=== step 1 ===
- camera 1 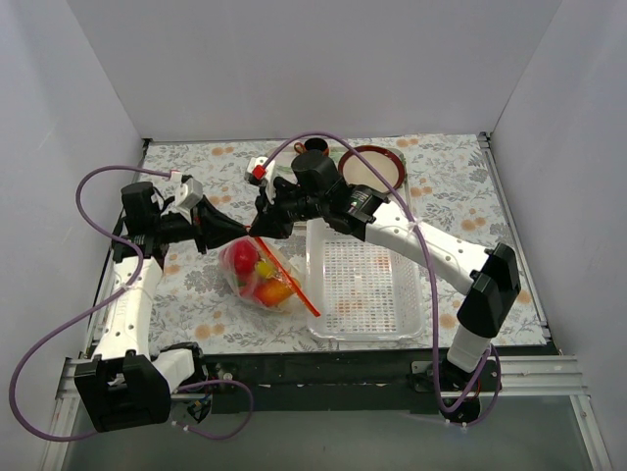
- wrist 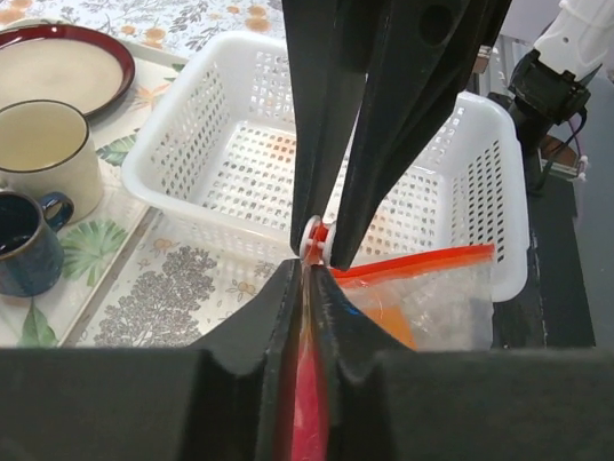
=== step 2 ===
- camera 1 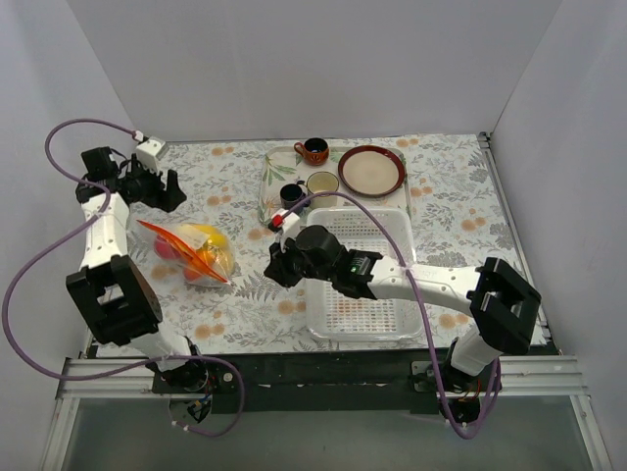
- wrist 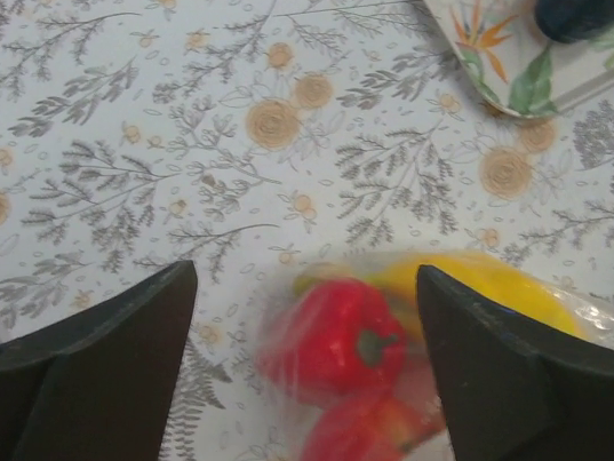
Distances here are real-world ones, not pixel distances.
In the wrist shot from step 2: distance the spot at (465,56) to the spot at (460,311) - 30 cm
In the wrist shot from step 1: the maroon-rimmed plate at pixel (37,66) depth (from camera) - 55 cm
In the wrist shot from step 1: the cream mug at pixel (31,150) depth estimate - 40 cm
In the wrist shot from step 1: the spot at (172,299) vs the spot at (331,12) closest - the spot at (331,12)
